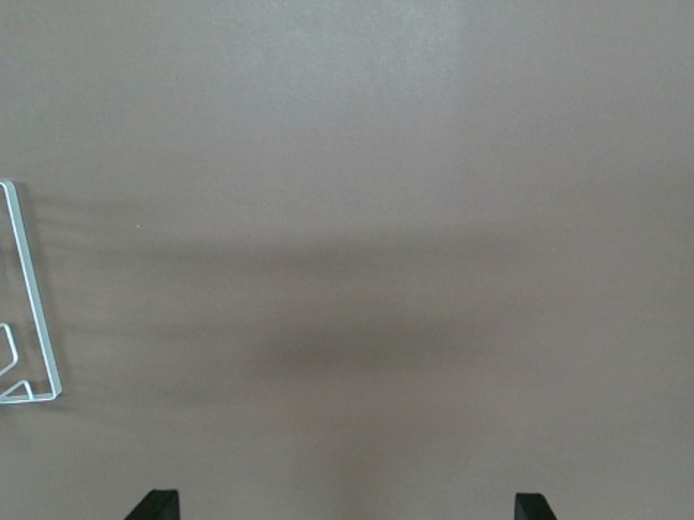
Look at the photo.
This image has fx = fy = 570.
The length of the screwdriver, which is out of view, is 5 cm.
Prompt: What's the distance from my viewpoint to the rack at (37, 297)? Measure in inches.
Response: Approximately 23.4 inches

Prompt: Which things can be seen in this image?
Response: A wire-like frame at the left edge, a plain flat surface, and two gripper tips at the bottom edge are visible.

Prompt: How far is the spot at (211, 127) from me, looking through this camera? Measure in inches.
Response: Approximately 21.7 inches

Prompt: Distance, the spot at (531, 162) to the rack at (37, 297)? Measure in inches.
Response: Approximately 20.3 inches

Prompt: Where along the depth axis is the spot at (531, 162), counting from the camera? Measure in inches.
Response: Approximately 21.8 inches

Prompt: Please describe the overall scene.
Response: The view shows a plain, greyish-brown surface that is mostly empty, with soft shadows across the middle. Part of a pale, wire-like frame enters from the left edge. Two dark gripper tips appear along the bottom edge.

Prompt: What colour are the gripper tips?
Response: Black.

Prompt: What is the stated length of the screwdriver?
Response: 5 cm.

